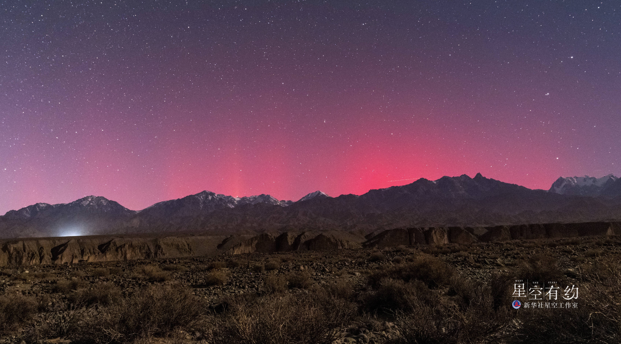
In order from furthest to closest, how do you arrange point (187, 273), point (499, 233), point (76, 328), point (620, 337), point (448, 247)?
point (499, 233)
point (448, 247)
point (187, 273)
point (76, 328)
point (620, 337)

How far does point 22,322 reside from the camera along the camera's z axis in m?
7.16

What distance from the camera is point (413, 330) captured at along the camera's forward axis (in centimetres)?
486

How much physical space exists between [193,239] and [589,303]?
7648 cm

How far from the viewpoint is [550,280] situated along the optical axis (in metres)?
9.55

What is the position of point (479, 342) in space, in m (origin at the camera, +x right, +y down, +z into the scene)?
(2.87, 2.89, 4.69)

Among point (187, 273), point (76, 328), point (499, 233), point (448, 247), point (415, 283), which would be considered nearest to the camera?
point (76, 328)

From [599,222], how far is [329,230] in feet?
193

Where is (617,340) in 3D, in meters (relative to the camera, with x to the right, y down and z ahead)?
(4.25, 2.34, 3.82)

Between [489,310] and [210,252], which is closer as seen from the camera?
[489,310]

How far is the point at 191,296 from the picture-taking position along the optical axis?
23.9 ft

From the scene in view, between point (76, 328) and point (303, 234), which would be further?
point (303, 234)

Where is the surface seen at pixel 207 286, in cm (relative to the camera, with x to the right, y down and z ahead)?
(-458, 510, 1227)

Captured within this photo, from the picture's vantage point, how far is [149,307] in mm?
5969

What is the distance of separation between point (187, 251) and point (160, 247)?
5949mm

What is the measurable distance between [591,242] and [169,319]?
3478 cm

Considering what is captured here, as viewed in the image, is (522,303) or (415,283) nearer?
(522,303)

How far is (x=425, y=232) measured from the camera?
65688 mm

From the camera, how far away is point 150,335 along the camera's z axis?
5.46 metres

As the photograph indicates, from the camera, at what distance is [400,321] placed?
5.57 metres

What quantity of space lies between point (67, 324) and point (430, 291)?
30.4 feet

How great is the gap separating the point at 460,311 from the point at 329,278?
7779 millimetres

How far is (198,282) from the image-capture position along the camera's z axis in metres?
13.4
